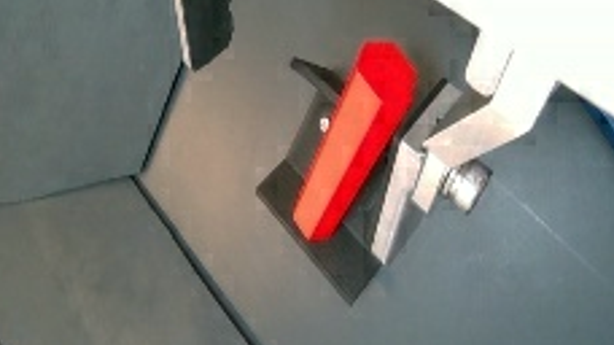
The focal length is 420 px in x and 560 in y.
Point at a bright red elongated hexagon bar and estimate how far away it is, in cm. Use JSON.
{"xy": [375, 98], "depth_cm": 25.0}
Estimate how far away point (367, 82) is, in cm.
25.0
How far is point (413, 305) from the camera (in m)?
0.370
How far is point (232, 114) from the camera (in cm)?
45.1
